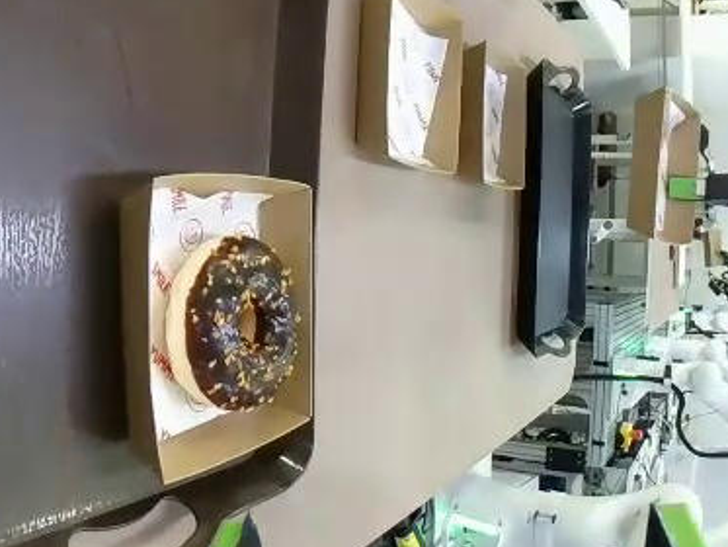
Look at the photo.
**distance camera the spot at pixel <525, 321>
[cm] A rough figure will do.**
I'd say 87 cm.

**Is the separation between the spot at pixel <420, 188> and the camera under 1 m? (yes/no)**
Yes.

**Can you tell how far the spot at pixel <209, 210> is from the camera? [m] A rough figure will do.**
Close to 0.37 m.

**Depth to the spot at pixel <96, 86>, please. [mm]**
315 mm from the camera.

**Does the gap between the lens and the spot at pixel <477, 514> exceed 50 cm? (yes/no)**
Yes.

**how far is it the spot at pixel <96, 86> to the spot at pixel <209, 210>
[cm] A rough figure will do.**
About 9 cm, straight-line.

